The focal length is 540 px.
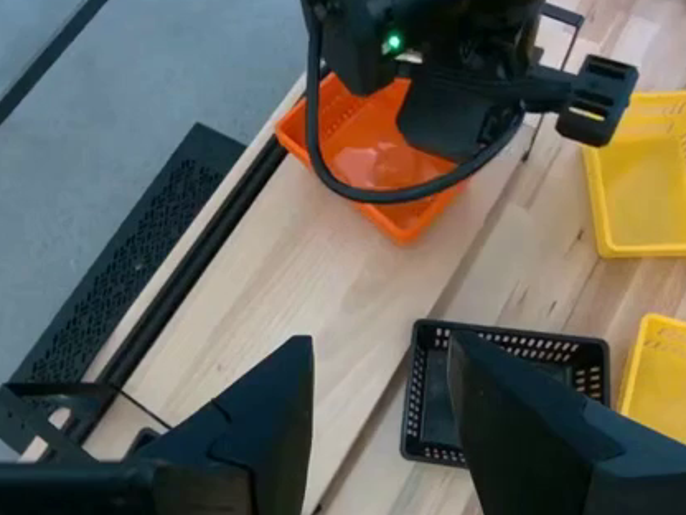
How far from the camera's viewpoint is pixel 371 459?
465 millimetres

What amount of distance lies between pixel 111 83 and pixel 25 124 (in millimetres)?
314

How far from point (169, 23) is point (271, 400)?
6.602ft

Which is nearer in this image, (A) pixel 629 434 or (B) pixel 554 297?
(A) pixel 629 434

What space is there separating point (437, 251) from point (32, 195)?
1574 millimetres

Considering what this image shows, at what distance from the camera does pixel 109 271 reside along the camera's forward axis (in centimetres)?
86.6

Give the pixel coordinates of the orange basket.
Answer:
[373,151]

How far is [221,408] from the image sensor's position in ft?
0.24

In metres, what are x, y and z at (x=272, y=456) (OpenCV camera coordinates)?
(-0.009, 0.025, 0.067)

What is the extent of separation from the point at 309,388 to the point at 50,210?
176.9 centimetres

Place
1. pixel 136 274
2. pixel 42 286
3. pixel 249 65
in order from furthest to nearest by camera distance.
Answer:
1. pixel 249 65
2. pixel 42 286
3. pixel 136 274

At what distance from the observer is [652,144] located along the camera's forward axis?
0.54 m

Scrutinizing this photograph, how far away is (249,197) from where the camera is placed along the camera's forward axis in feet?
1.81

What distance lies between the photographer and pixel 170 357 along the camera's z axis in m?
0.48

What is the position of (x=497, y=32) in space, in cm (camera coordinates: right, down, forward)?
(8.3, -12.2, 29.2)

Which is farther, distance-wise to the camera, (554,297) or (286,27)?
(286,27)

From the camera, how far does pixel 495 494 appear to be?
8.4cm

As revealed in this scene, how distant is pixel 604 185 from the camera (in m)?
0.53
